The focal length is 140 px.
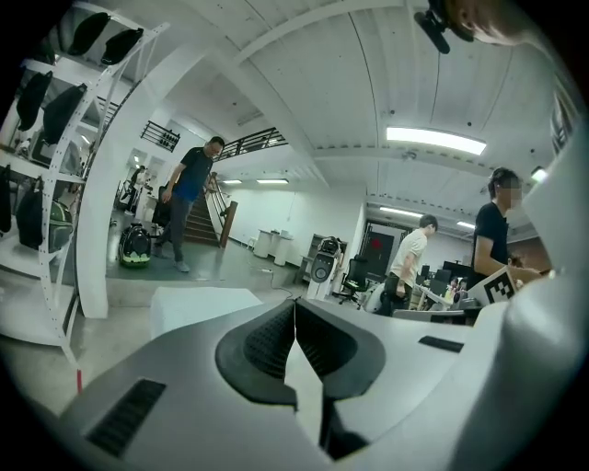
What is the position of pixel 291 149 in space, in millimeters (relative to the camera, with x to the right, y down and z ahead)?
(-41, -1866, 2843)

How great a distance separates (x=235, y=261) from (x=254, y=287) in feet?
2.77

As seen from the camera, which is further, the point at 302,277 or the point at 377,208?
the point at 377,208

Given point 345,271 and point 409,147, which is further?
point 345,271

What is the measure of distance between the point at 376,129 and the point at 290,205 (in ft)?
9.66

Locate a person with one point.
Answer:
(188,198)

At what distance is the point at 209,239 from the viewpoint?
327.2 centimetres

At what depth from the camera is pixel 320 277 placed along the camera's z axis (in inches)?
84.29

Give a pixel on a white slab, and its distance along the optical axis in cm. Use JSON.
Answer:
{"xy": [198, 307], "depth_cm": 49.4}

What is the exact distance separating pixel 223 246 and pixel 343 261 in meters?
3.04

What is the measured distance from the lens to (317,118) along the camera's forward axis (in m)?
1.77

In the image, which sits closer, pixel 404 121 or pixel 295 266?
pixel 404 121

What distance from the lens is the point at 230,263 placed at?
2482 mm

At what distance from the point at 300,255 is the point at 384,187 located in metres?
2.81

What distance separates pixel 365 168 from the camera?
104.55 inches

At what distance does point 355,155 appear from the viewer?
6.938ft

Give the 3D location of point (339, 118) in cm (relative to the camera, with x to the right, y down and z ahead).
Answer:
(67.4, -168.2, 164.4)

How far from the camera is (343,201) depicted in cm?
338.2

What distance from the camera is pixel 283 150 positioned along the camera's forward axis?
2955 millimetres
